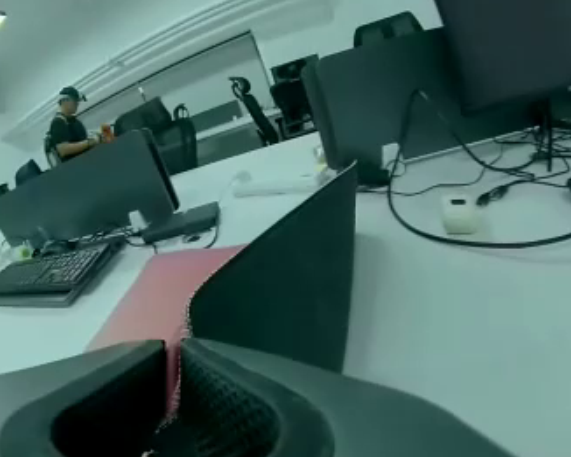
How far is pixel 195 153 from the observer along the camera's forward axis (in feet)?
4.090

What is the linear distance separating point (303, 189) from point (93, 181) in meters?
0.542

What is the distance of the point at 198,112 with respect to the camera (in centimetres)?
337.7

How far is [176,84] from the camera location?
3177 mm

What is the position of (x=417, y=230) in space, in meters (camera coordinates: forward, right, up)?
(0.386, 0.185, -0.004)

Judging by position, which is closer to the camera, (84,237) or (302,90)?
(84,237)

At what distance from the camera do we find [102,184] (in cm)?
57.2

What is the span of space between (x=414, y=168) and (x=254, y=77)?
330.8 cm

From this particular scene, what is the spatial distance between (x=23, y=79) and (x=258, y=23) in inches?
146.37

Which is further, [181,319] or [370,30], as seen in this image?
[370,30]

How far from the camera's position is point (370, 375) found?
0.760 feet

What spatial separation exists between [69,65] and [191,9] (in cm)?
193.7

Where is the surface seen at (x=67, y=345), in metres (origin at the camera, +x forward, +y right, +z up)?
(0.285, -0.304, -0.188)

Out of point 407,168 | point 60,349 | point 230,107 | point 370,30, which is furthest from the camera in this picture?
point 230,107

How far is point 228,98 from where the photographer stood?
333.2 cm

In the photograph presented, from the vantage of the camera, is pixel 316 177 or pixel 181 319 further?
pixel 316 177

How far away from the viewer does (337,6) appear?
2613mm

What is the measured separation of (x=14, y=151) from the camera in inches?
109.63

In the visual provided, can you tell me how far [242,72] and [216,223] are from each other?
3.344 metres

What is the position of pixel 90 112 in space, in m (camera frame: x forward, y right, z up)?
(3.181, -2.979, 1.902)

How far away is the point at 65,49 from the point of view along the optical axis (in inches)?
89.82

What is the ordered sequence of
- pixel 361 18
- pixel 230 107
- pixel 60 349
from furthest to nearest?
pixel 230 107, pixel 361 18, pixel 60 349

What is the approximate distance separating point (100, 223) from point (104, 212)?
0.140ft
